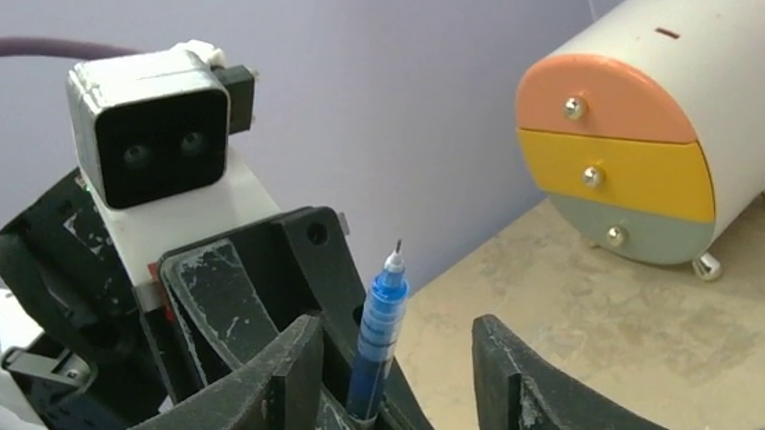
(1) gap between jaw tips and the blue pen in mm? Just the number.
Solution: 14
